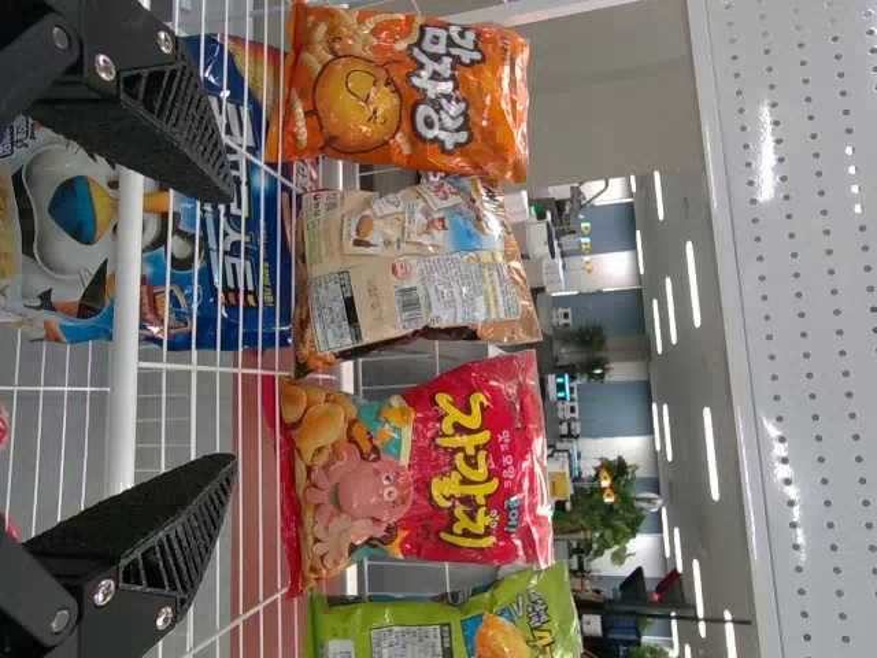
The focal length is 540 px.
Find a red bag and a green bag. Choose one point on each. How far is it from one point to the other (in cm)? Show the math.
Red bag: at (428, 473), depth ≈ 40.2 cm
Green bag: at (522, 616), depth ≈ 42.9 cm
Gap in the image plane ≈ 14.4 cm
Depth gap = 42.9 - 40.2 = 2.7 cm
Straight-line distance = sqrt(gap in the image plane^2 + depth gap^2) = sqrt(14.4^2 + 2.7^2) = 14.7 cm
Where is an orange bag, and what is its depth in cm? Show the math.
Pixel: (413, 92)
Edges: (285, 80), (528, 102)
Apparent size = sqrt((528 - 285)^2 + (102 - 80)^2) = 244 px
Real size ≈ 21.5 cm
Depth = focal length * real size / apparent size = 540 * 21.5 / 244 = 47.6 cm
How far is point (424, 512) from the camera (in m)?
0.401
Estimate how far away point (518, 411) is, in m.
0.442
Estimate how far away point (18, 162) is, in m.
0.436
